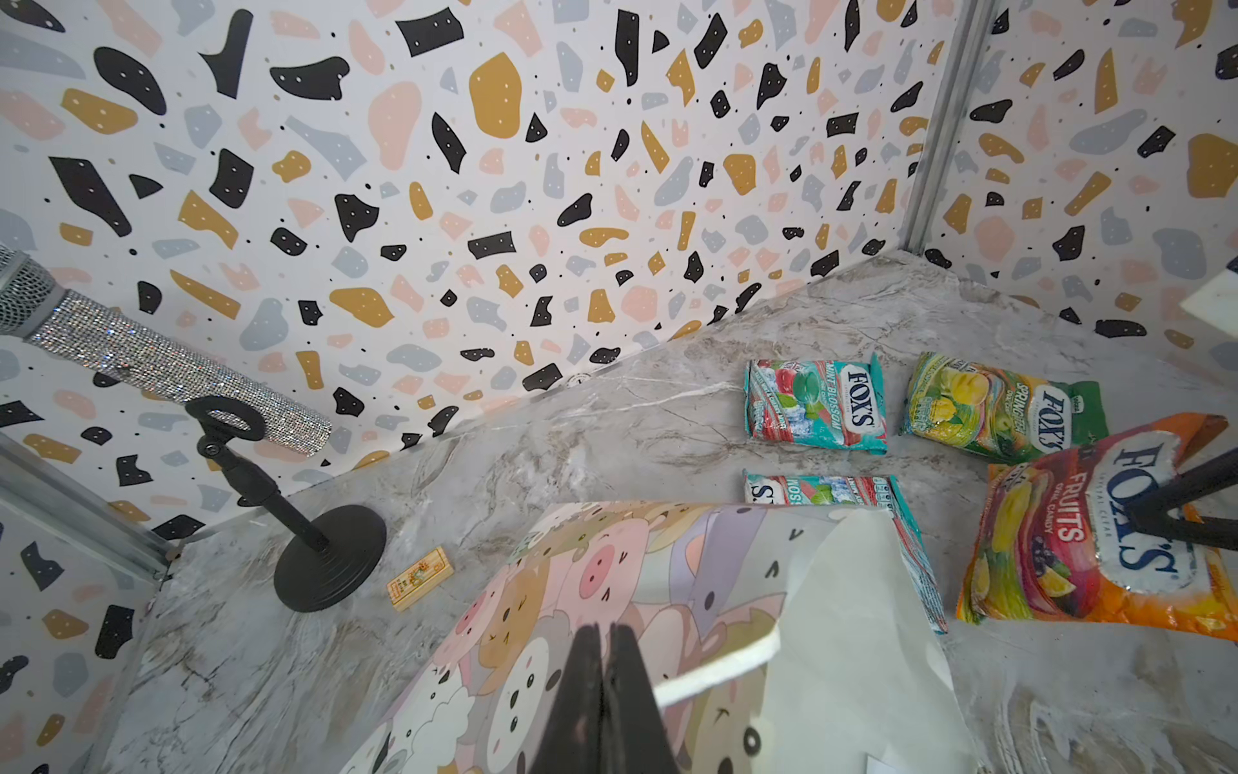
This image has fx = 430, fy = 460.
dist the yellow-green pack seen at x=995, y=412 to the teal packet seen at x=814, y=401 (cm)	16.5
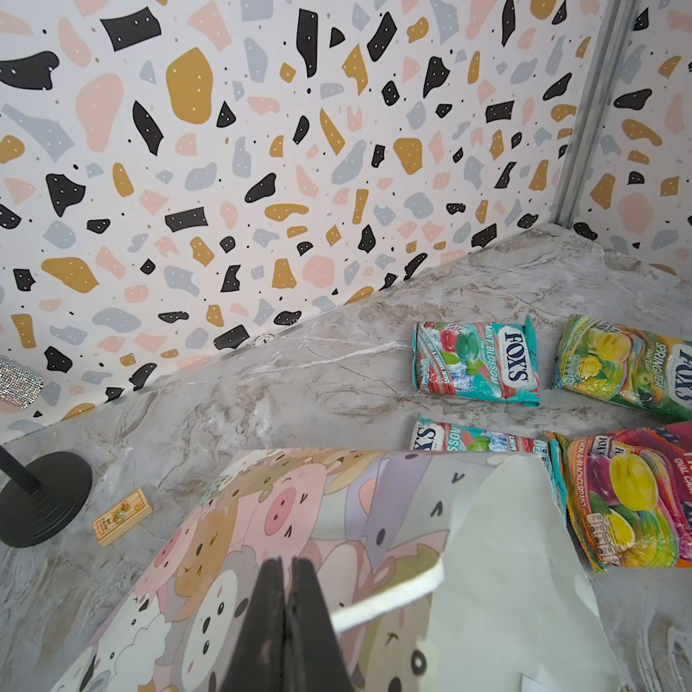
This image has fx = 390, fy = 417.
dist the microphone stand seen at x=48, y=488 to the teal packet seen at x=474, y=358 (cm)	54.2
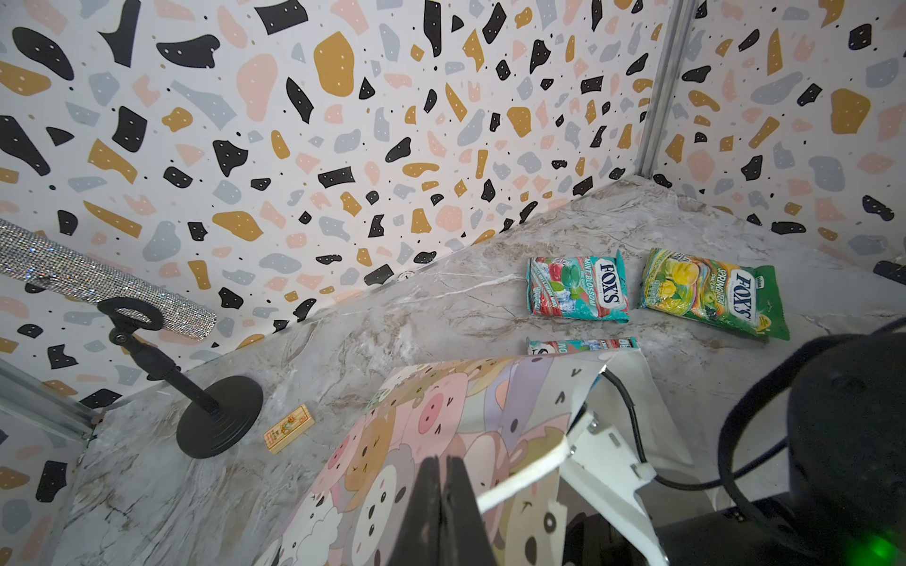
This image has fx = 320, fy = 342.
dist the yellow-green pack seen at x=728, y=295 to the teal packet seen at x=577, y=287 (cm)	19.8
